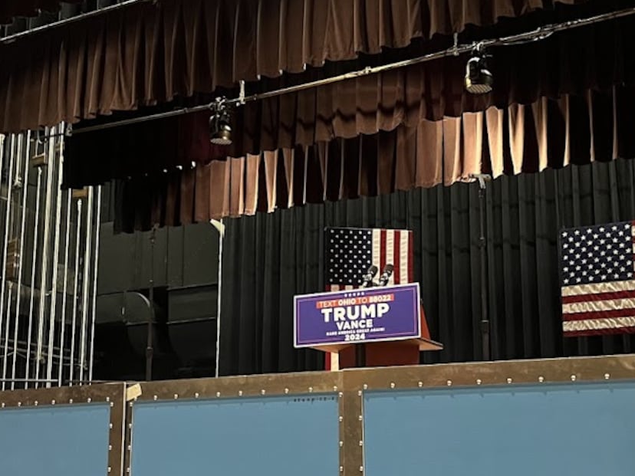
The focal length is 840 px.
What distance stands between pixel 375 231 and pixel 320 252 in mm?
1429

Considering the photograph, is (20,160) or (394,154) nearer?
(394,154)

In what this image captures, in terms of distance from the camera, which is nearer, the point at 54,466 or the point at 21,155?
the point at 54,466

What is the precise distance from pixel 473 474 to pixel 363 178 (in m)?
6.69

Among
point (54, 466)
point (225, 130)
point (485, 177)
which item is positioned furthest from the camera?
point (485, 177)

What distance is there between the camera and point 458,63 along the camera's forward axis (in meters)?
6.77

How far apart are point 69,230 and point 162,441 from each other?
11.0 meters

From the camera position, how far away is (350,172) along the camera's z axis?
27.7 feet

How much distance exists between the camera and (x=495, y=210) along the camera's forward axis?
1124cm

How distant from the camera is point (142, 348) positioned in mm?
13201

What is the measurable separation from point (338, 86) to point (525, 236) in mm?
4602

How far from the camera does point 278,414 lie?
80.4 inches

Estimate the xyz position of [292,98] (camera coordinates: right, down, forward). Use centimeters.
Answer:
(-22, -124, 755)

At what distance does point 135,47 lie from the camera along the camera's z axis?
6.48 meters

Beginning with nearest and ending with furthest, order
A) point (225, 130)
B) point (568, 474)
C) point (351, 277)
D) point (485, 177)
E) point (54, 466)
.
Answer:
point (568, 474)
point (54, 466)
point (225, 130)
point (485, 177)
point (351, 277)

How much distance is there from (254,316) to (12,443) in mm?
10279

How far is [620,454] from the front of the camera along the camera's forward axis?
1673 mm

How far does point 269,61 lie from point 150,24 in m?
1.13

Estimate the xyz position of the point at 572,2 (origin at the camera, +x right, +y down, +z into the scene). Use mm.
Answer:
(1472, -1354, 4928)

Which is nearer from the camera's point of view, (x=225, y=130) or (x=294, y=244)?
(x=225, y=130)

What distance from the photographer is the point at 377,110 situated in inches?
280

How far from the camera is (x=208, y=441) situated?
2.10m

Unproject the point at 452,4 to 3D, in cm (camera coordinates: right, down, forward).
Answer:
(85, -146, 538)
